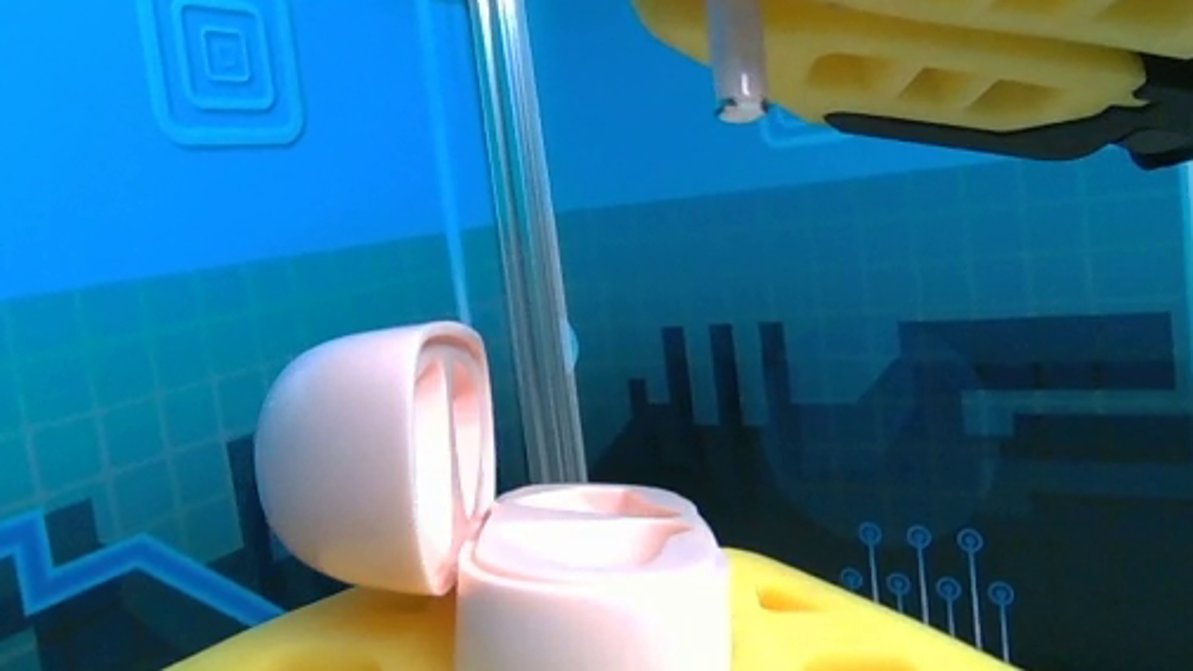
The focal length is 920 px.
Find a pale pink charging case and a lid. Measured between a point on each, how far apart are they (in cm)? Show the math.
Pale pink charging case: at (591, 653), depth ≈ 5.8 cm
Lid: at (379, 452), depth ≈ 6.7 cm
Difference in the image plane ≈ 1.9 cm
Depth difference = 6.7 - 5.8 = 0.9 cm
Total distance = sqrt(difference in the image plane^2 + depth difference^2) = sqrt(1.9^2 + 0.9^2) = 2.1 cm
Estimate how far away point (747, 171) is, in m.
0.723
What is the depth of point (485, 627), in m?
0.061
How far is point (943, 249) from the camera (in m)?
0.659
